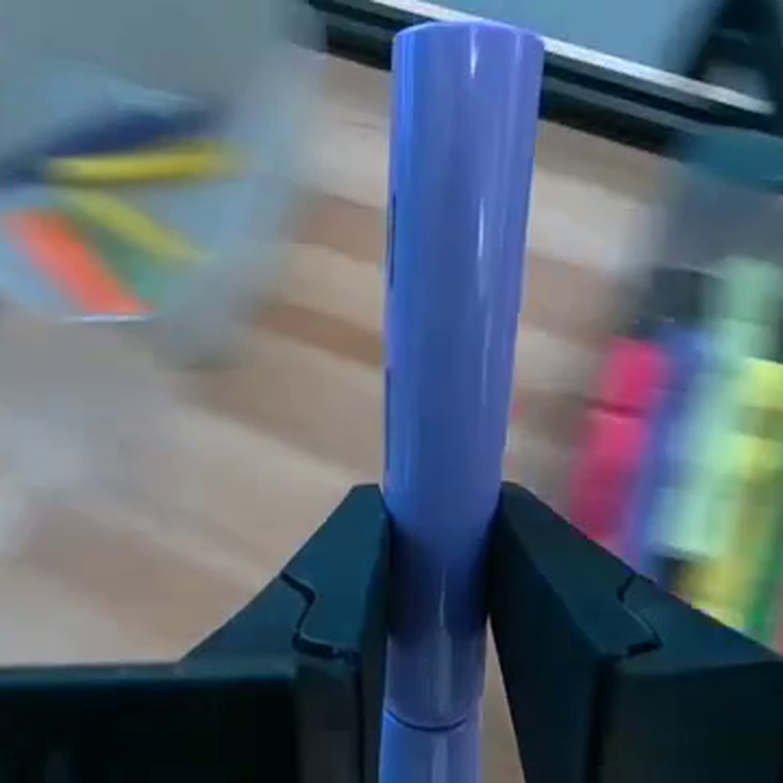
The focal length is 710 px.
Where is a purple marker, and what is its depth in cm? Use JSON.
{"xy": [470, 64], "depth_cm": 7.6}
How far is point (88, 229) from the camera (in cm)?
32.1
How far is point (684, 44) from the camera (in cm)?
32.2
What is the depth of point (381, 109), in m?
0.333
